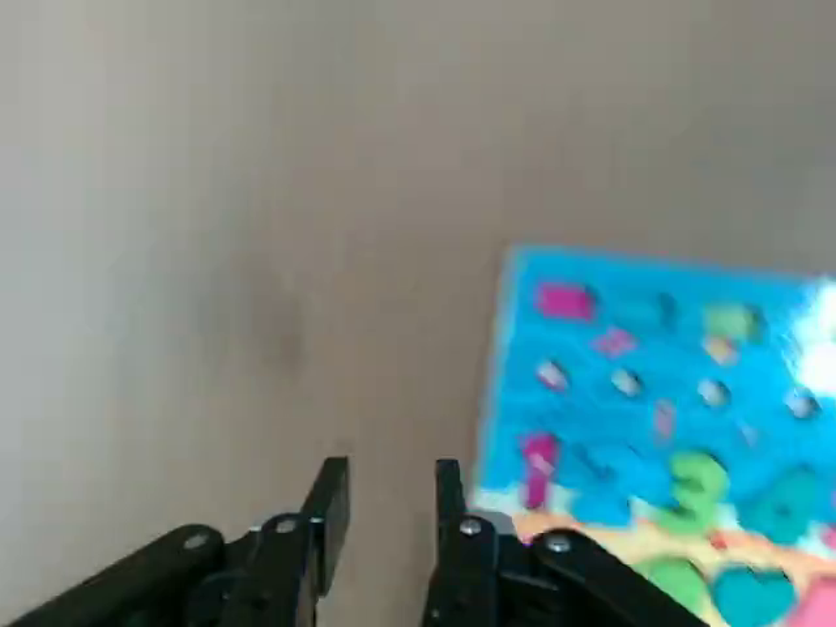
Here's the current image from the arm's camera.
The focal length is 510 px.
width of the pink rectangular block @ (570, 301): 1.5 cm
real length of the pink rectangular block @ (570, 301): 2.5 cm
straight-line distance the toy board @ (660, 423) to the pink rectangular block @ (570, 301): 7.2 cm
